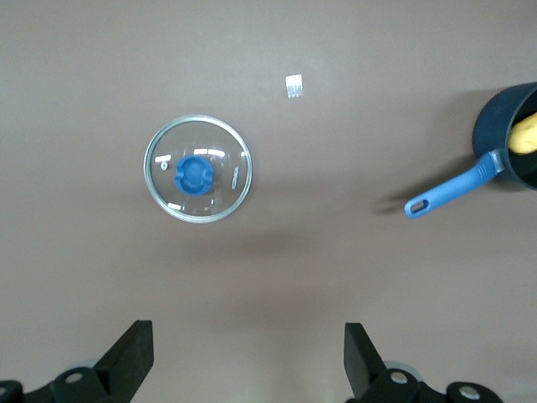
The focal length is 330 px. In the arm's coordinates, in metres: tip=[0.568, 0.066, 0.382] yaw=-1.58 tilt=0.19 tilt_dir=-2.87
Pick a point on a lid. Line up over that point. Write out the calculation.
Lid: at (198, 159)
Where the gripper would land: (251, 180)
Error right in the image ~ -0.077 m
Error up in the image ~ 0.040 m
Image right, in the arm's axes = (cos(yaw), sin(yaw)) = (cos(-1.58), sin(-1.58)) = (-0.009, -1.000)
Image up, in the arm's axes = (-sin(yaw), cos(yaw)) = (1.000, -0.009)
Move = error right * image right + error up * image up = -0.077 * (-0.009, -1.000) + 0.040 * (1.000, -0.009) = (0.041, 0.077) m
New position = tip + move = (0.568, 0.066) + (0.041, 0.077) = (0.609, 0.143) m
Distance to move = sqrt(0.041**2 + 0.077**2) = 0.087 m
Lined up before moving (within 0.02 m)? 0.087 >= 0.02, so no
